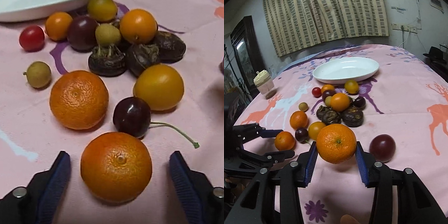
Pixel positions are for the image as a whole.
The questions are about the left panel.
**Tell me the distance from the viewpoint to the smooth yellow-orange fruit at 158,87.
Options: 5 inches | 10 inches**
5 inches

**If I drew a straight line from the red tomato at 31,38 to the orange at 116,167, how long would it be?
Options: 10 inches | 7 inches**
7 inches

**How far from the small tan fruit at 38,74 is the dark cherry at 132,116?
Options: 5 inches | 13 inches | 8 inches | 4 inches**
4 inches

